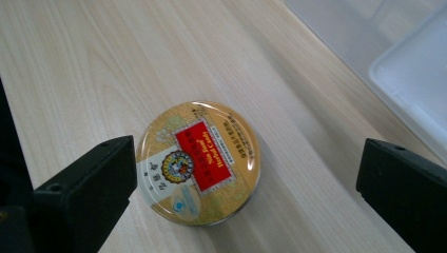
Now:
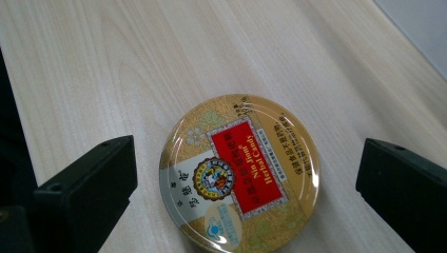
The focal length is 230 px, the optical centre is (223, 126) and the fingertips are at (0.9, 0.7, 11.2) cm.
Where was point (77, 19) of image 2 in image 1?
[67, 52]
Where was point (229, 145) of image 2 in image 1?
[189, 140]
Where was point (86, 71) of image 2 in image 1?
[75, 93]
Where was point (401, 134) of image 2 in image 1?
[331, 125]
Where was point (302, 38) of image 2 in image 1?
[250, 56]
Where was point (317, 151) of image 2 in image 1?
[261, 139]
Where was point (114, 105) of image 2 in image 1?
[99, 120]
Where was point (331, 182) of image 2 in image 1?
[273, 161]
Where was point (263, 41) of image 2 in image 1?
[219, 60]
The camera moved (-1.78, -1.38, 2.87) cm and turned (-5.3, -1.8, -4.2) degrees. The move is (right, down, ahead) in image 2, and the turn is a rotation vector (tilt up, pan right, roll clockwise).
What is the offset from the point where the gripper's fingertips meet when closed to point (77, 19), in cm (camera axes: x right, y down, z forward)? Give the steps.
Same point in image 1: (67, 52)
Lens distortion: small
With the camera's turn undone = (67, 52) rotated by (5.3, 1.8, 4.2) degrees = (78, 18)
Parallax in x = 78 - 77 = 1 px, too small to triangulate
Estimated depth ≈ 15.6 cm
Right of the camera = (x - centre x) · depth / focal length = (77 - 223) · 15.6 / 230 = -9.9 cm
Down from the camera = (y - centre y) · depth / focal length = (19 - 126) · 15.6 / 230 = -7.3 cm
Offset = (right, down, depth) - fingertips = (-9.9, -7.3, 15.6) - (0.9, 0.7, 11.2) = (-10.8, -8.0, 4.4) cm
Is that point where the fingertips would close? no
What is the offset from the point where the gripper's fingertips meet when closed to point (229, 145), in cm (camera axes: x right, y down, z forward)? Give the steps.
Same point in image 1: (189, 140)
Lens distortion: small
With the camera's turn undone = (189, 140) rotated by (5.3, 1.8, 4.2) degrees = (196, 116)
Parallax in x = 196 - 229 = -33 px
Pixels from centre = 196 - 223 = -27 px
Depth = (focal length · move right - pixels from centre · move ahead) / parallax = (230 · (-1.78) - (-27) · 2.87) / (-33) = (-409.4 - (-77.49)) / (-33) = -331.91 / (-33) = 10.1 cm
Right of the camera = (x - centre x) · depth / focal length = (229 - 223) · 10.1 / 230 = 0.3 cm
Down from the camera = (y - centre y) · depth / focal length = (145 - 126) · 10.1 / 230 = 0.8 cm
Offset = (right, down, depth) - fingertips = (0.3, 0.8, 10.1) - (0.9, 0.7, 11.2) = (-0.6, 0.1, -1.1) cm
Is that point where the fingertips would close? yes
